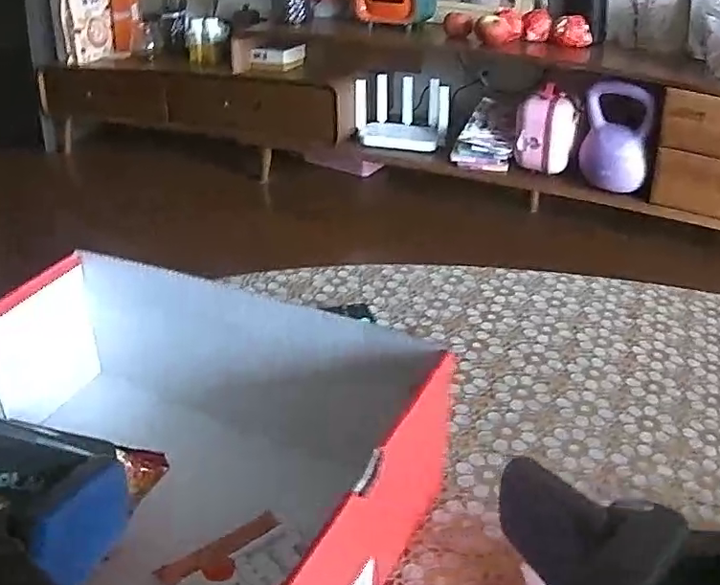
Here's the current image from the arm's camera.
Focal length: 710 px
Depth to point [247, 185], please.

2.119 m

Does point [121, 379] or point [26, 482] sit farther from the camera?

point [121, 379]

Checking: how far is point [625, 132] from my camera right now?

1.594 m

